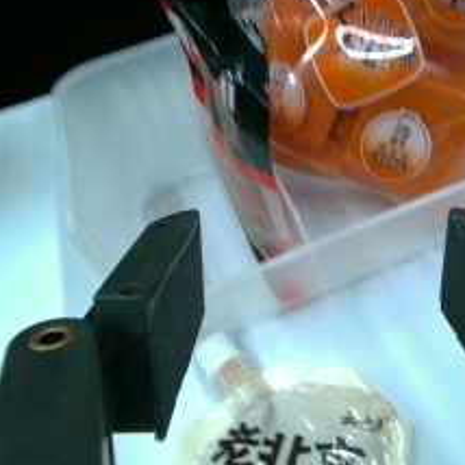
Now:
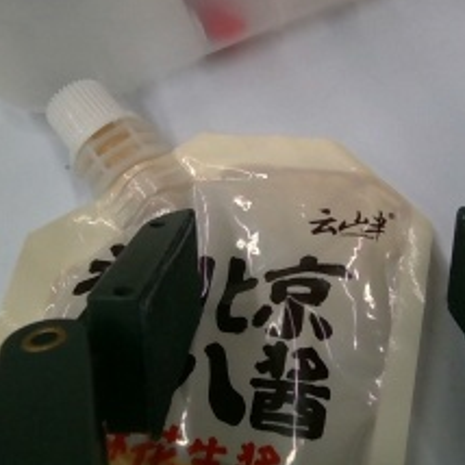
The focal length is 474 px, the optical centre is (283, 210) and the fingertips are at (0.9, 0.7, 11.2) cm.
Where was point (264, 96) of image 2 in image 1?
[312, 335]
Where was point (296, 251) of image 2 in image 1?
[333, 434]
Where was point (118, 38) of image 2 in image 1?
[236, 310]
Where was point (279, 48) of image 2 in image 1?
[320, 303]
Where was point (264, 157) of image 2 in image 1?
[314, 378]
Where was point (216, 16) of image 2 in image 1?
[286, 293]
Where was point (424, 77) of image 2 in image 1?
[407, 325]
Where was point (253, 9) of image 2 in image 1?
[306, 285]
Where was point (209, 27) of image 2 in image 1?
[282, 298]
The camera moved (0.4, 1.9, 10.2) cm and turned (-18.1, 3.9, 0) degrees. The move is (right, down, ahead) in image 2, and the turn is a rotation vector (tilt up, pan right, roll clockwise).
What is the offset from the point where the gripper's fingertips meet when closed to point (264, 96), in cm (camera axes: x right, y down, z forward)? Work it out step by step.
Same point in image 1: (312, 335)
Lens distortion: small
With the camera's turn undone = (312, 335) rotated by (18.1, -3.9, 0) degrees = (279, 182)
Disparity in y = 182 - 96 = 86 px
Pixels from centre = 182 - 210 = -28 px
Depth = (focal length * move down - pixels from centre * move ahead) / disparity = (474 * 1.9 - (-28) * 10.2) / 86 = (900.6 - (-285.6)) / 86 = 1186.2 / 86 = 13.8 cm
Right of the camera = (x - centre x) * depth / focal length = (264 - 283) * 13.8 / 474 = -0.6 cm
Down from the camera = (y - centre y) * depth / focal length = (96 - 210) * 13.8 / 474 = -3.3 cm
Offset = (right, down, depth) - fingertips = (-0.6, -3.3, 13.8) - (0.9, 0.7, 11.2) = (-1.5, -4.0, 2.6) cm
Is that point where the fingertips would close? no
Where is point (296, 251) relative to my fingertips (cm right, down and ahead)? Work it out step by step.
Same point in image 1: (333, 434)
Lens distortion: small, but the point shifts too little to triangulate reliably
Estimated depth ~ 9.9 cm
Right of the camera = (x - centre x) * depth / focal length = (296 - 283) * 9.9 / 474 = 0.3 cm
Down from the camera = (y - centre y) * depth / focal length = (251 - 210) * 9.9 / 474 = 0.9 cm
Offset = (right, down, depth) - fingertips = (0.3, 0.9, 9.9) - (0.9, 0.7, 11.2) = (-0.6, 0.2, -1.3) cm
Is that point where the fingertips would close? yes
